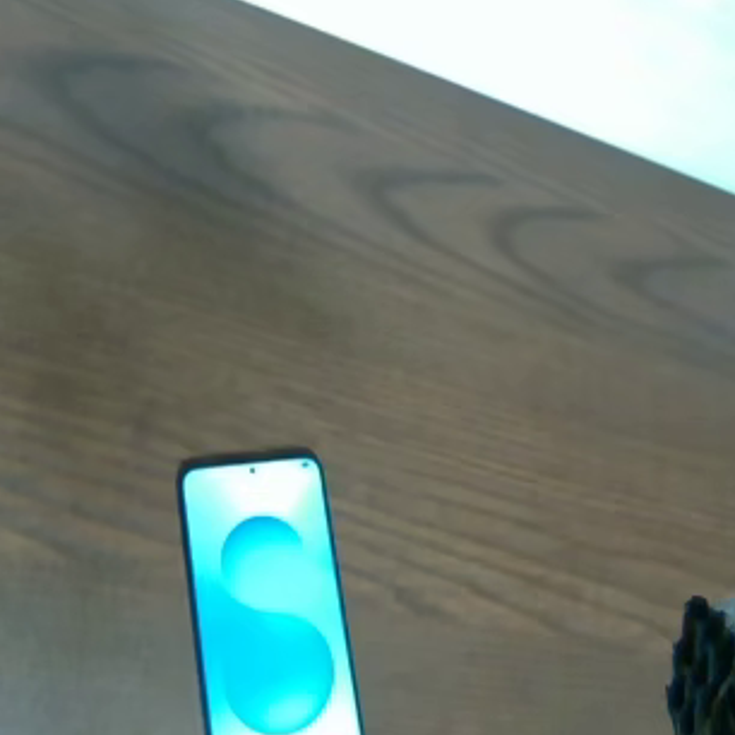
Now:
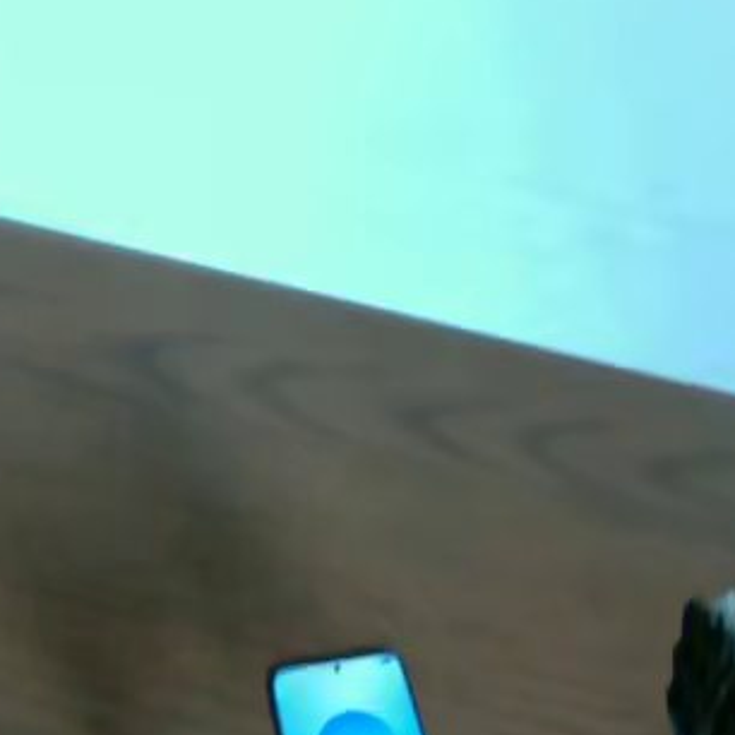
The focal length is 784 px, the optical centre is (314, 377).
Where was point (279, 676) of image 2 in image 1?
[191, 475]
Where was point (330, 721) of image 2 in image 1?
[238, 524]
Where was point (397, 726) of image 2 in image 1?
[306, 533]
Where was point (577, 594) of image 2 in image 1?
[514, 402]
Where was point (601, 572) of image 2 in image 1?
[543, 380]
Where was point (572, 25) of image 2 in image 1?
out of view
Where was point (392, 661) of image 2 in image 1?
[311, 466]
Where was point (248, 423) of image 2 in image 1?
[182, 180]
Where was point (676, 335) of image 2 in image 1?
[687, 118]
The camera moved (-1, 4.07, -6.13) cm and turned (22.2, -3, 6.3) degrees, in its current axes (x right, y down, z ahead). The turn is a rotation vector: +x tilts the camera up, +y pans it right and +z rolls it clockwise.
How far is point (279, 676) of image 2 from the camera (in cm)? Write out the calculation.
In image 1: (191, 475)
Lens distortion: small
Corrected for the turn = (191, 475) rotated by (-22.2, 3, -6.3) degrees = (250, 828)
Shift in y = 828 - 676 = 152 px
Pixels from centre = 828 - 377 = 451 px
Depth = (focal length × move down - pixels from centre × move ahead) / shift = (784 × 4.07 - 451 × (-6.13)) / 152 = (3190.88 - (-2764.63)) / 152 = 5955.51 / 152 = 39.2 cm
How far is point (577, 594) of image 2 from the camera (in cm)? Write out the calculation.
In image 1: (514, 402)
Lens distortion: small
Corrected for the turn = (514, 402) rotated by (-22.2, 3, -6.3) degrees = (598, 701)
Shift in y = 701 - 594 = 107 px
Pixels from centre = 701 - 377 = 324 px
Depth = (focal length × move down - pixels from centre × move ahead) / shift = (784 × 4.07 - 324 × (-6.13)) / 107 = (3190.88 - (-1986.12)) / 107 = 5177 / 107 = 48.4 cm
